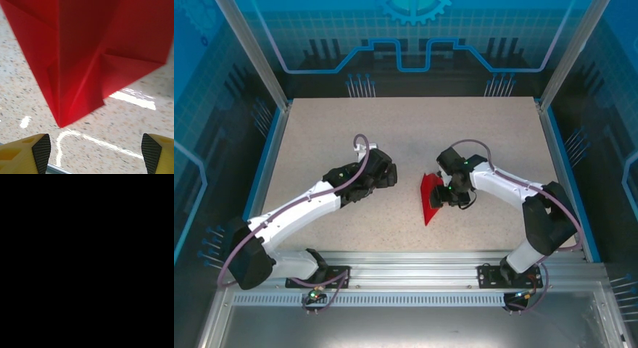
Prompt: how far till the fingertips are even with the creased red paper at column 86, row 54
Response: 4.5 cm

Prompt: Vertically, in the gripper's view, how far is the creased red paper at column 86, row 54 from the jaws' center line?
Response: up by 4.6 cm

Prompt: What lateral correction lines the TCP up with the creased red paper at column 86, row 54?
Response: left by 0.7 cm

